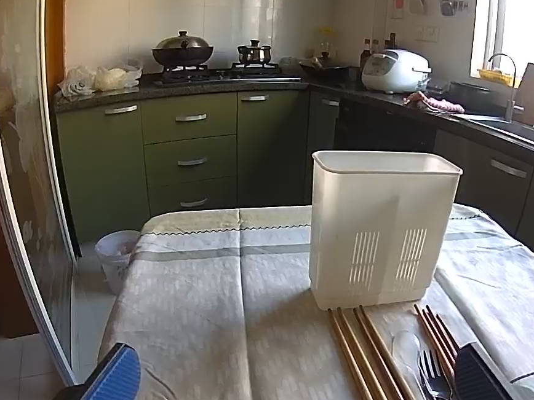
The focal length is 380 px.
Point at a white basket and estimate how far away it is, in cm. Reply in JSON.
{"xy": [382, 207], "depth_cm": 34.3}
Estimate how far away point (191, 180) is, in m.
1.826
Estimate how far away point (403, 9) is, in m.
1.790
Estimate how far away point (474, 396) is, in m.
0.090
